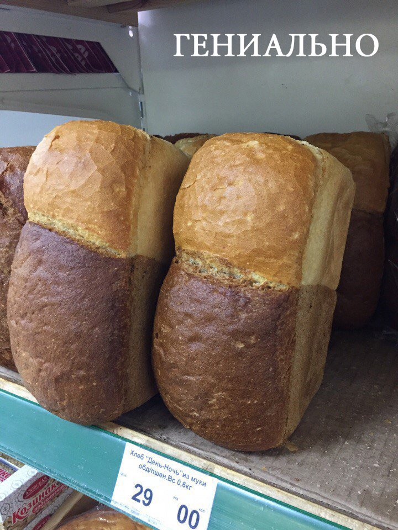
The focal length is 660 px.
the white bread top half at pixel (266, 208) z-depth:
40.0 centimetres
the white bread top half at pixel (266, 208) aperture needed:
10.7 centimetres
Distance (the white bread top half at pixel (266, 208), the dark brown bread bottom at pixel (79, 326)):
14.5 centimetres
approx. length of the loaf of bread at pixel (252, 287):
20.1 centimetres
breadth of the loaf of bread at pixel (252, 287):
10.8 centimetres
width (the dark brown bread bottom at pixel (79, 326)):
9.9 centimetres
